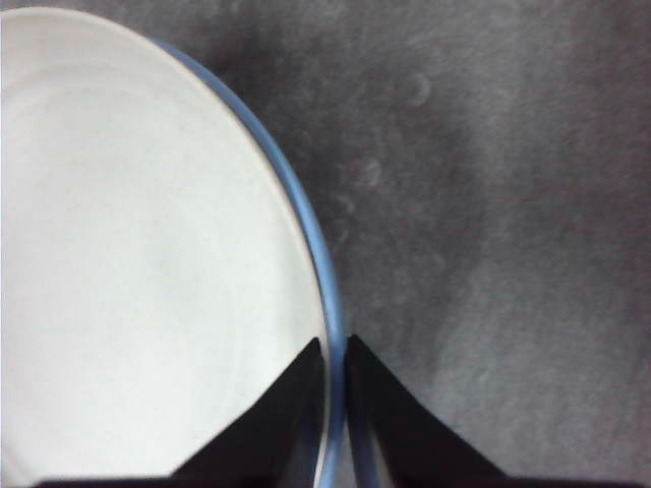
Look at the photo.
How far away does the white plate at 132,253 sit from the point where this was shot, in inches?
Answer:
6.4
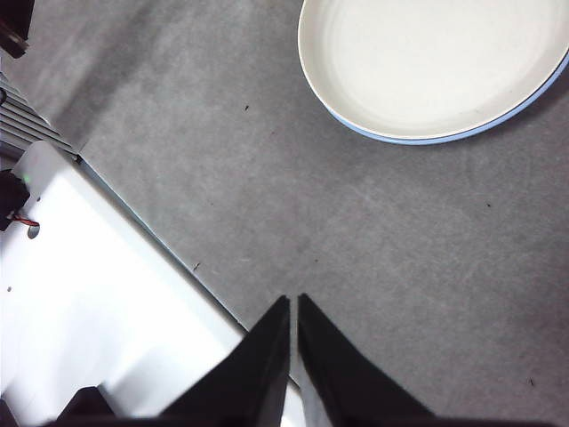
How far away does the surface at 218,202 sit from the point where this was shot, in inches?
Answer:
14.5
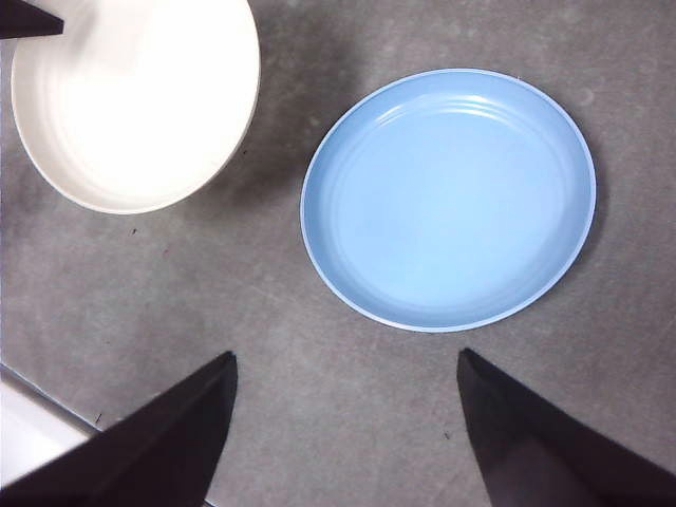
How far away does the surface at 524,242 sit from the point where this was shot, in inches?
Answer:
12.6
